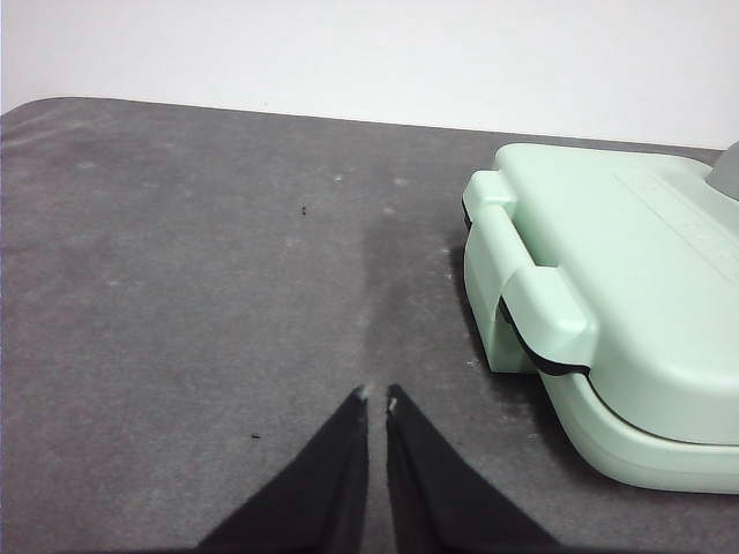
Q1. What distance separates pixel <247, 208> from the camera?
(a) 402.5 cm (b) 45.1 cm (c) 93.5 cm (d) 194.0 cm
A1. b

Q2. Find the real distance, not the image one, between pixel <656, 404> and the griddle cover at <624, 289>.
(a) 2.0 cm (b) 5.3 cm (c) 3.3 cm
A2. b

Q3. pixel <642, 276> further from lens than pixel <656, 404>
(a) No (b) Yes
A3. b

